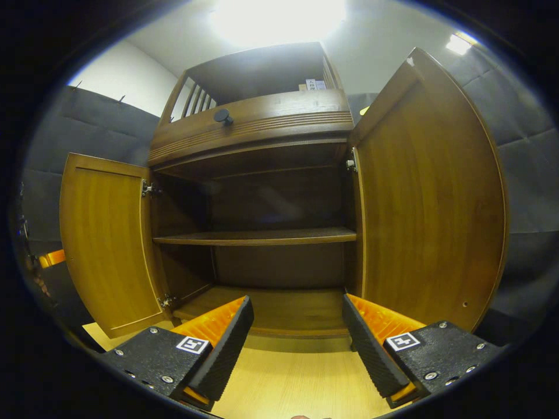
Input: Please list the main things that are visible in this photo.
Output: The photo shows an open wooden cabinet with a shelf, a drawer with a dark knob, two black and orange gripper fingers, dark wall coverings and a bright ceiling light.
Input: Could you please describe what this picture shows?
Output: A wide-angle view shows a brown wooden cabinet with both doors open and an empty shelf inside, with the two black and orange fingers of a gripper in the foreground.
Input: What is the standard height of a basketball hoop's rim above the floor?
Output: The rim of a standard basketball hoop is 10 feet, or about 3.05 metres, above the floor.
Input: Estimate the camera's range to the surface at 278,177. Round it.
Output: 72 cm
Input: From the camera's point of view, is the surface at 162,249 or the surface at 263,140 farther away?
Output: The surface at 162,249
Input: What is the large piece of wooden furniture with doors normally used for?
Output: Storing household items
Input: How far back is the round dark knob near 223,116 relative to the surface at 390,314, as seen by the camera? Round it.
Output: 28 cm
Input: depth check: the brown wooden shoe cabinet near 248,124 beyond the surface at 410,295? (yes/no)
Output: Yes
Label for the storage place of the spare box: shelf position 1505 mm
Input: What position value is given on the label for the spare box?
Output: 1505 mm
